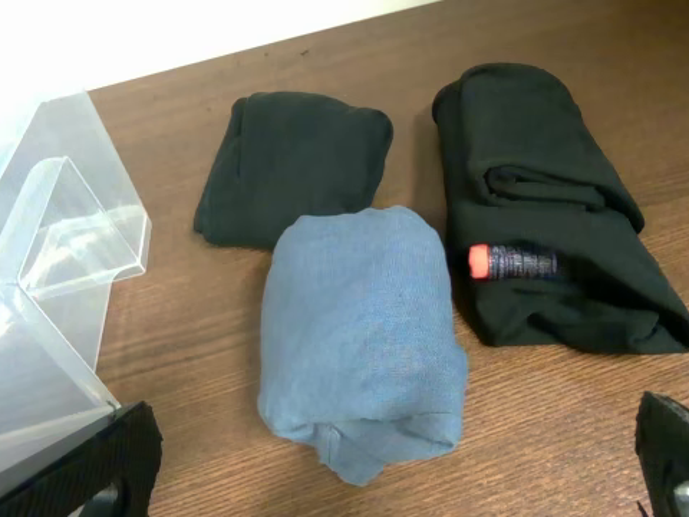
The lateral offset of the black cloth at pixel <534, 188> from the gripper fingertips is nine centimetres to the right.
The remaining forward travel before the fingers are even with the black cloth at pixel <534, 188> is eighteen centimetres.
Along the gripper's pointing direction, the light blue cloth at pixel <362, 389> lies ahead of the fingertips by seven centimetres.
